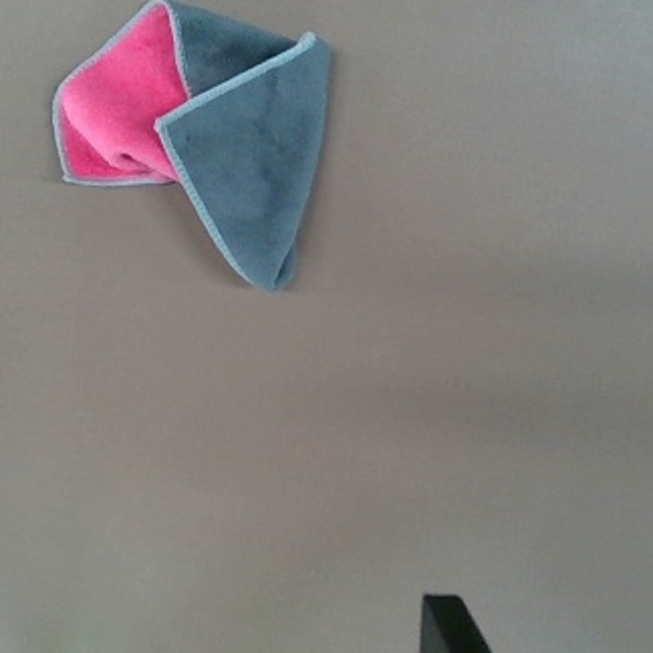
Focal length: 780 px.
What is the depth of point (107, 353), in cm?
58.3
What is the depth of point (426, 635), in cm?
14.2
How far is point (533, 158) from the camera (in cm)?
53.9
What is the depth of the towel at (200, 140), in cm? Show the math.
Actual size ≈ 18.3 cm
Endpoints: (53, 106), (318, 168)
Size in the image = √((318 − 53)² + (168 − 106)²) = 272 px
Distance = focal length × actual size / size in the image = 780 × 18.3 / 272 = 52.5 cm
